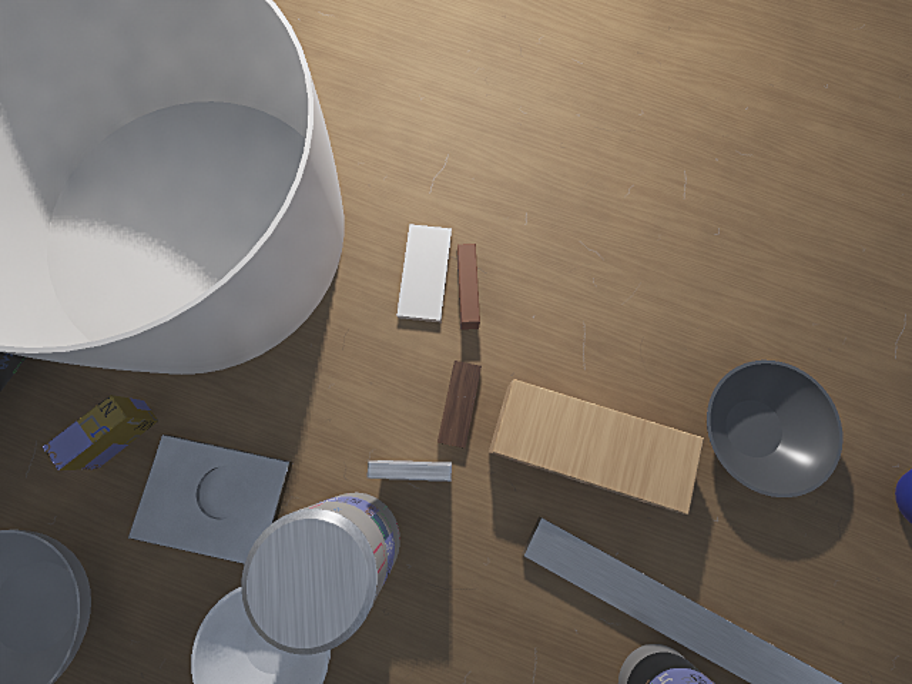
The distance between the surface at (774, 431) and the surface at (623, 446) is 0.131 m.
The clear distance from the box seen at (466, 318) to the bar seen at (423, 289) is 0.007 m.
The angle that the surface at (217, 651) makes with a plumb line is 42 degrees.
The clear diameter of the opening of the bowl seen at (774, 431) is 0.090 m.
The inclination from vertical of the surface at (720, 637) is 90 degrees.
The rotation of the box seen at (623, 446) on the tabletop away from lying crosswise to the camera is 17 degrees.
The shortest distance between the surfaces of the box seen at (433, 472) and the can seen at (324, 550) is 0.016 m.
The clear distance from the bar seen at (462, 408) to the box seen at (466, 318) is 0.026 m.
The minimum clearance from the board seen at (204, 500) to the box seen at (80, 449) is 0.013 m.
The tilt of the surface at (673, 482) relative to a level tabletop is 0 degrees.
